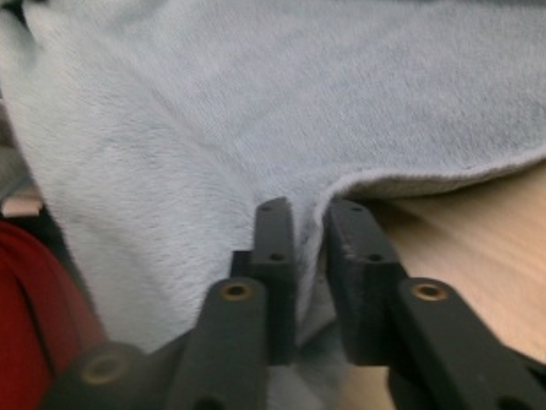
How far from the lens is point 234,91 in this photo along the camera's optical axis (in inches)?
7.71

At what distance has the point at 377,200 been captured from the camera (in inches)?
6.40

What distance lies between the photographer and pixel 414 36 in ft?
0.639

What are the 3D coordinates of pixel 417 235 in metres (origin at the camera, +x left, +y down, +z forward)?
(-0.059, 0.013, 0.157)

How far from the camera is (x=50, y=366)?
0.195 m

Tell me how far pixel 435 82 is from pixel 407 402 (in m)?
0.155

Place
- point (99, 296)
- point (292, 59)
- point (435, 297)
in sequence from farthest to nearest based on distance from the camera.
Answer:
point (292, 59)
point (99, 296)
point (435, 297)

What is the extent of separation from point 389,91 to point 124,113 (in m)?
0.123

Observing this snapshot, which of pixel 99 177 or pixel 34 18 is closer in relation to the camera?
pixel 99 177

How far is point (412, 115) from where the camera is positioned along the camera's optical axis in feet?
0.561

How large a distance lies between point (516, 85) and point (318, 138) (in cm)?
9.0

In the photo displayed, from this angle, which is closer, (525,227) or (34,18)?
(525,227)

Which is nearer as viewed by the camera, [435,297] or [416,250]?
[435,297]

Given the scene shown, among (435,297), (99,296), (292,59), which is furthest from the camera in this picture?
(292,59)

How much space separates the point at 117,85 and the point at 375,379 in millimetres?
173

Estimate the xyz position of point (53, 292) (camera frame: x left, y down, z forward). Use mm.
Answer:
(131, 53, 230)

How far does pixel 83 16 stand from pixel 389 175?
0.223 meters

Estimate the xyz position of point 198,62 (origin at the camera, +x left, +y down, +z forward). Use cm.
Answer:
(4.0, -7.8, 21.0)

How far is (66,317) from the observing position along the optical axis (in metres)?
0.219

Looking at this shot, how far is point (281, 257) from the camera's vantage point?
7.9cm

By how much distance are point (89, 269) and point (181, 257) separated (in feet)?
0.150

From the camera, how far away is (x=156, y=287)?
0.120 metres

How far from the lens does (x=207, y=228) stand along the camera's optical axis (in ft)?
0.420
